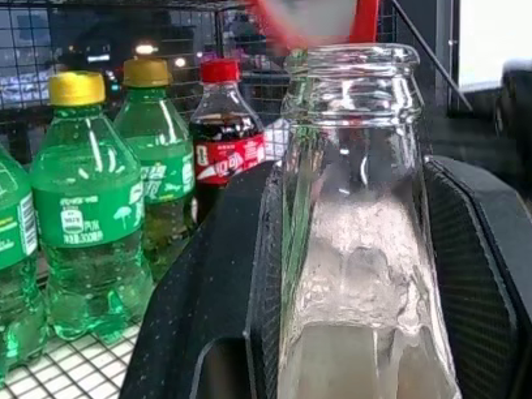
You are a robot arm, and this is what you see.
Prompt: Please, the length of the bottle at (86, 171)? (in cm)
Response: approx. 16.8 centimetres

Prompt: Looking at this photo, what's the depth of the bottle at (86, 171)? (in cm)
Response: approx. 29.6 centimetres

